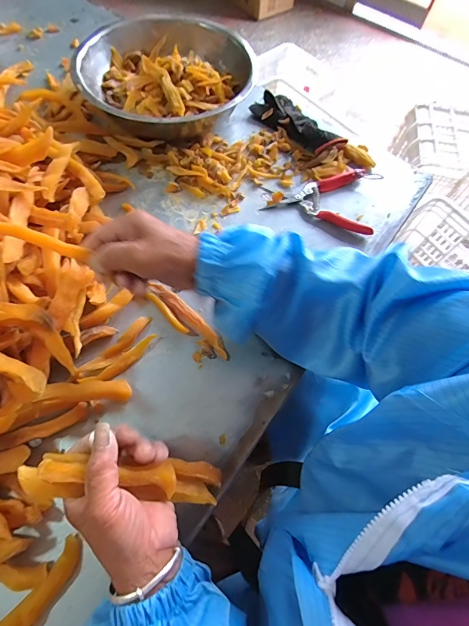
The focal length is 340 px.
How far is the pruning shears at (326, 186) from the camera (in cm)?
54.7
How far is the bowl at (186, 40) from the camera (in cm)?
57.6
